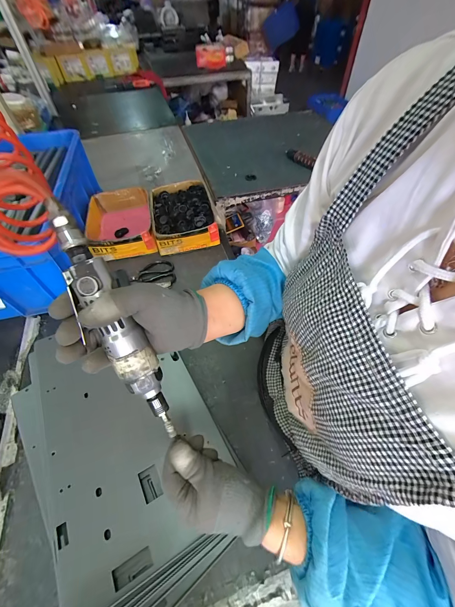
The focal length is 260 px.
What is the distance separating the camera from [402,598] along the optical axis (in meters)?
0.211

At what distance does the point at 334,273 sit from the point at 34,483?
0.549 metres

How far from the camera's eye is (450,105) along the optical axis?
0.519ft

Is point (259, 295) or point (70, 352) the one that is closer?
point (70, 352)

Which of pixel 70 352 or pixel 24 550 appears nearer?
pixel 70 352

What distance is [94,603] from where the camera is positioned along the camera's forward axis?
0.937ft

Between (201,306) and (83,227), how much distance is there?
0.647m

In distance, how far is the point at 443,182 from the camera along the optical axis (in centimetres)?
15.4

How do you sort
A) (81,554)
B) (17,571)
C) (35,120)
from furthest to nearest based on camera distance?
(35,120), (17,571), (81,554)

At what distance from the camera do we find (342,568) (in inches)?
8.86

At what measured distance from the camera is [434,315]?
0.156m

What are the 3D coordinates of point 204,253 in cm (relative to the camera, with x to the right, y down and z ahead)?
(-6.8, -14.9, 75.7)

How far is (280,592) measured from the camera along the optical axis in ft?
1.078

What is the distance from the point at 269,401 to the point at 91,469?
0.284 meters

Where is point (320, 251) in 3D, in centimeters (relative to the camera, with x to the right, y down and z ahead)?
(9.0, -5.1, 24.7)

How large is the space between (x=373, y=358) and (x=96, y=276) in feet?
0.812

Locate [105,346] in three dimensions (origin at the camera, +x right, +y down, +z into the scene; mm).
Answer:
(-122, 43, 254)

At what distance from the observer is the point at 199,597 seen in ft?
1.082

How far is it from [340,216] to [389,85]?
101 millimetres

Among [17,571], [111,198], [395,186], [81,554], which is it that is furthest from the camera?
[111,198]

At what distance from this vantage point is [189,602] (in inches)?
12.87

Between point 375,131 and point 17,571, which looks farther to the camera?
point 17,571

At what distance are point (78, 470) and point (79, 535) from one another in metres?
0.076
